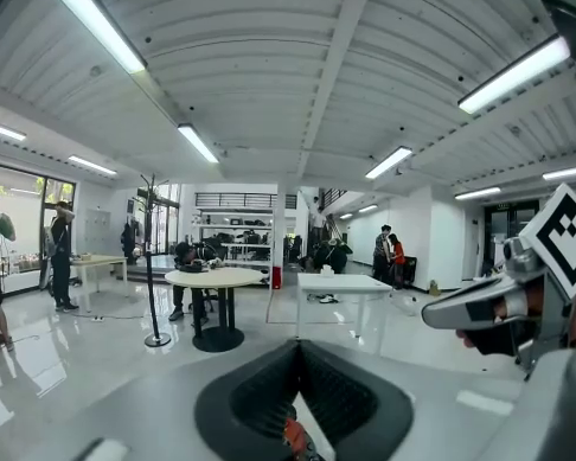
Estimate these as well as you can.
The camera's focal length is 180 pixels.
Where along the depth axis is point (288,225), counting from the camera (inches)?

Relative to the camera, point (288,225) sits at a depth of 239.4 inches.

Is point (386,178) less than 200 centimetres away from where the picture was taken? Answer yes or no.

no

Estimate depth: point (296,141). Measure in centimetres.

Point (296,141) has a depth from the camera of 288.0 centimetres.

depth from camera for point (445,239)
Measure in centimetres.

The distance between the lens and point (445,239) is 352.1 centimetres.

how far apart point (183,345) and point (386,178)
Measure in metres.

A straight line from point (183,345) to point (386,178) would be 4.504 metres long.

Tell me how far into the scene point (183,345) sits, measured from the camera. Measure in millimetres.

In camera coordinates, point (183,345) has a depth of 1377 millimetres.

